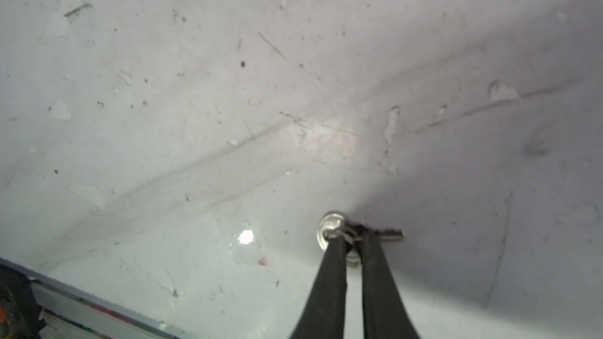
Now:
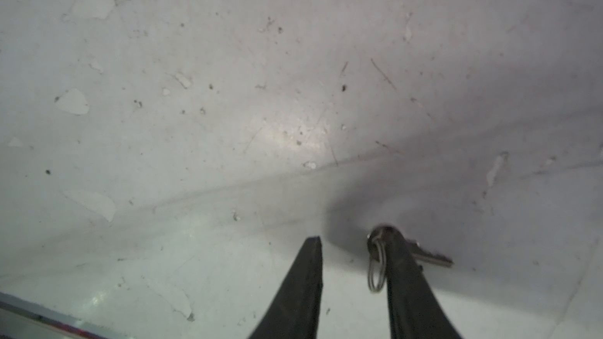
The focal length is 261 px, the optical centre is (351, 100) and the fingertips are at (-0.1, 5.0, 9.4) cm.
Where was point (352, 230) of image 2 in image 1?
[280, 201]
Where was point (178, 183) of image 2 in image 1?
[141, 170]
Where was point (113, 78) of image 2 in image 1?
[80, 85]
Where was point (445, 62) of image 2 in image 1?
[320, 23]
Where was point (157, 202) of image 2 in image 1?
[130, 189]
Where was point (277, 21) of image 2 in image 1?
[180, 12]
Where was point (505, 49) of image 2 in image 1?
out of view
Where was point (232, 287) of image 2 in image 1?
[198, 263]
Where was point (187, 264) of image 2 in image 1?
[162, 244]
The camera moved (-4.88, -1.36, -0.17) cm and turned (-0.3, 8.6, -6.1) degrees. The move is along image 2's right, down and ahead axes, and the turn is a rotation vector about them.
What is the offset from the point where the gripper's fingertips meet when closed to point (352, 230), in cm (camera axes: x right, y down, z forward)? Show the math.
Same point in image 1: (280, 201)
Lens distortion: small
Corrected for the turn = (280, 201) rotated by (0.3, -8.6, 6.1) degrees = (225, 195)
Shift in x = 225 - 352 = -127 px
Pixels from centre = 225 - 351 = -126 px
Depth = (focal length * move right - pixels from centre * move ahead) / shift = (261 * (-4.88) - (-126) * (-0.17)) / (-127) = (-1273.68 - 21.42) / (-127) = -1295.1 / (-127) = 10.2 cm
Right of the camera ~ 0.0 cm
Down from the camera ~ 4.8 cm
Offset = (right, down, depth) - fingertips = (0.0, 4.8, 10.2) - (-0.1, 5.0, 9.4) = (0.1, -0.2, 0.8) cm
If I closed now, would that point be between the fingertips? maybe
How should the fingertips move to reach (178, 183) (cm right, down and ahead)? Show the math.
Same point in image 1: (141, 170)
Lens distortion: small
Corrected for the turn = (141, 170) rotated by (0.3, -8.6, 6.1) degrees = (60, 151)
Shift in x = 60 - 178 = -118 px
Pixels from centre = 60 - 351 = -291 px
Depth = (focal length * move right - pixels from centre * move ahead) / shift = (261 * (-4.88) - (-291) * (-0.17)) / (-118) = (-1273.68 - 49.47) / (-118) = -1323.15 / (-118) = 11.2 cm
Right of the camera ~ -7.4 cm
Down from the camera ~ 3.3 cm
Offset = (right, down, depth) - fingertips = (-7.4, 3.3, 11.2) - (-0.1, 5.0, 9.4) = (-7.3, -1.7, 1.8) cm
If I closed now, would that point be between the fingertips? no
